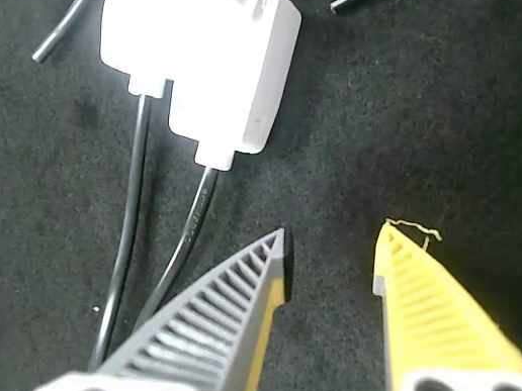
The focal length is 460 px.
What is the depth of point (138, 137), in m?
0.17
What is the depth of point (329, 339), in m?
0.14
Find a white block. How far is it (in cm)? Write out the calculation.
Location: (202, 37)
Opposite edges: (100, 49), (292, 56)
Apparent span = √((292 − 100)² + (56 − 49)²) = 192 px
True span ≈ 6.2 cm
Distance from the camera = focal length × true span ÷ apparent span = 460 × 6.2 ÷ 192 = 14.9 cm
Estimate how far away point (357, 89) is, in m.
0.14
